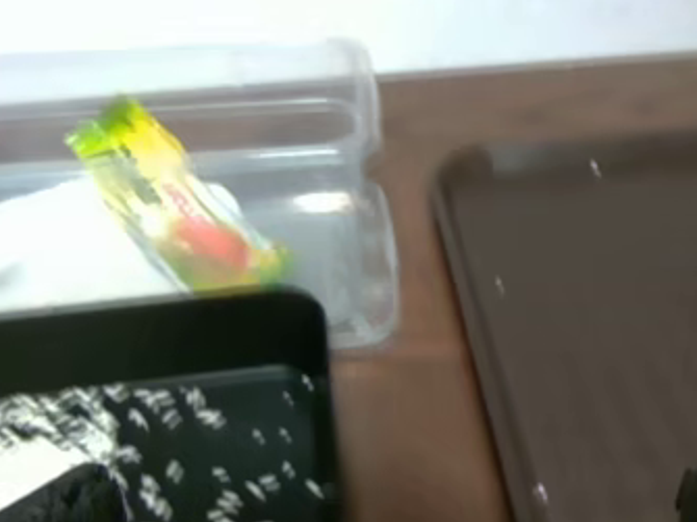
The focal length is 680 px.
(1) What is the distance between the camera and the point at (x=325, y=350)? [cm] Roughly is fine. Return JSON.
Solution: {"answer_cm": 28}
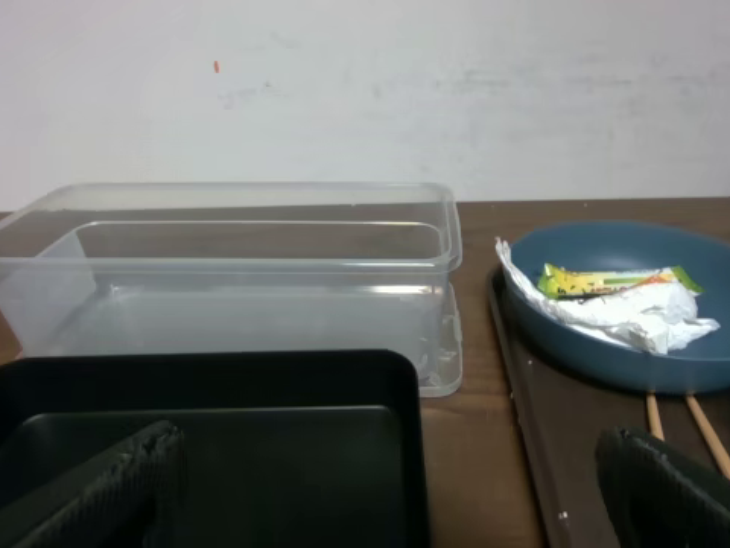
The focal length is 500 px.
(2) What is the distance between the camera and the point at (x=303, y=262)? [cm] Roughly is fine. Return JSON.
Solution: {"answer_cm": 29}
